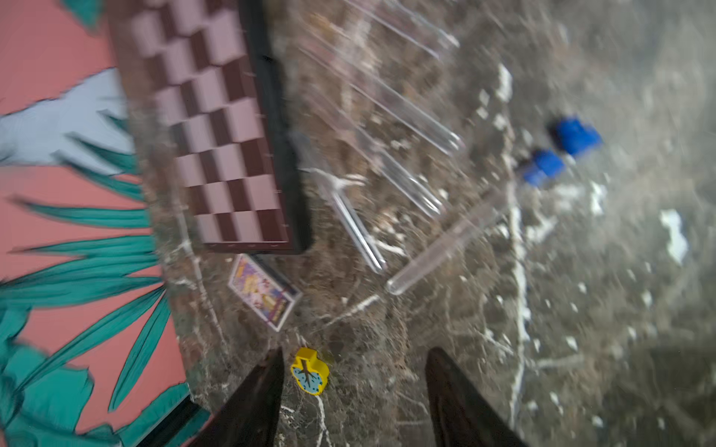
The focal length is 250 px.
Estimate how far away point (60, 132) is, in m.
0.324
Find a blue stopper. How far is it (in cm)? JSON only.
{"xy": [543, 168], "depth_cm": 16.7}
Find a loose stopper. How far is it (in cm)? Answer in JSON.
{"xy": [577, 135], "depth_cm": 15.4}
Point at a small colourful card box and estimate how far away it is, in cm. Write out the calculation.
Position in the image: (265, 291)
Endpoints: (234, 263), (288, 313)
Apparent size = √((288 - 234)² + (313 - 263)²) = 74 px
Actual size ≈ 8.9 cm
Distance = focal length · actual size / apparent size = 250 · 8.9 / 74 = 30.1 cm
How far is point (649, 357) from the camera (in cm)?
17.6
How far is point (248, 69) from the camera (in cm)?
21.2
